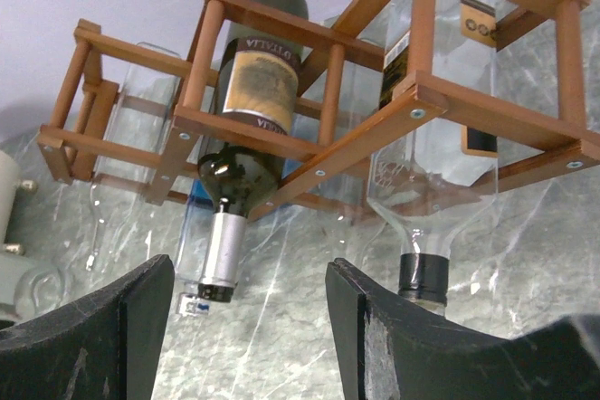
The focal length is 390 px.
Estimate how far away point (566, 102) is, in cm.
22.9
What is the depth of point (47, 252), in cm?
66.2
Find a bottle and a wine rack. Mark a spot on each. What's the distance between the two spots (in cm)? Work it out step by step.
Bottle: at (253, 100), depth ≈ 31.6 cm
Wine rack: at (429, 97), depth ≈ 19.3 cm
Offset across the image ≈ 9.7 cm
Depth offset = 31.6 − 19.3 = 12.3 cm
Total distance = √(offset across the image² + depth offset²) = √(9.7² + 12.3²) = 15.7 cm
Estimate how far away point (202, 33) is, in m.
0.293
